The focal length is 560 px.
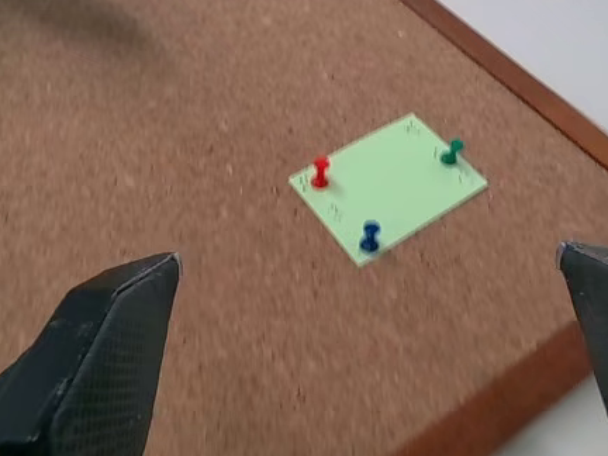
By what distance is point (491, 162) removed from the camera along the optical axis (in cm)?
25.0

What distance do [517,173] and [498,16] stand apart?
14.1cm

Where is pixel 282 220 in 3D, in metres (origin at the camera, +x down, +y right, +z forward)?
(-0.003, -0.009, 0.222)

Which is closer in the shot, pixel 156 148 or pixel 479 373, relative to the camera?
pixel 479 373

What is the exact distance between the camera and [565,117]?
0.271 meters

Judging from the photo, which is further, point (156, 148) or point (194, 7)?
point (194, 7)

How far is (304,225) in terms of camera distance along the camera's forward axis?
221 millimetres

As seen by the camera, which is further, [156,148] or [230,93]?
[230,93]

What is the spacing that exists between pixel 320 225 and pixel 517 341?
0.085 metres

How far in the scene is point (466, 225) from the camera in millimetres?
227

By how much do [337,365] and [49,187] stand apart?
0.134 meters

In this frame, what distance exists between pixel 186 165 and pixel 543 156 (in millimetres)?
164

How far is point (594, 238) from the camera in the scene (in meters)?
0.228

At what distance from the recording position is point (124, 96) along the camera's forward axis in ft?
0.841

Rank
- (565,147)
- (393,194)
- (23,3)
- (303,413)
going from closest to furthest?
(303,413) → (393,194) → (565,147) → (23,3)

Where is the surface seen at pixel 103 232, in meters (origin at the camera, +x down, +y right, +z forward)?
(0.002, -0.076, 0.213)

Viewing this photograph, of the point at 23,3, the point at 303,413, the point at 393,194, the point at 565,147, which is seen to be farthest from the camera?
the point at 23,3

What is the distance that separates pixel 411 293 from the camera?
20.7 cm

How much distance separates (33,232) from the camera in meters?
0.211

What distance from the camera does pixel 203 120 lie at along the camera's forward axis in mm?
251

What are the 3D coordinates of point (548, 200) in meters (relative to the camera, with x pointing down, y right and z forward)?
(-0.012, 0.108, 0.239)

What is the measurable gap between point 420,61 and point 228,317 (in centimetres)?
17.7

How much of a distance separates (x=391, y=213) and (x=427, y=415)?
3.26 inches
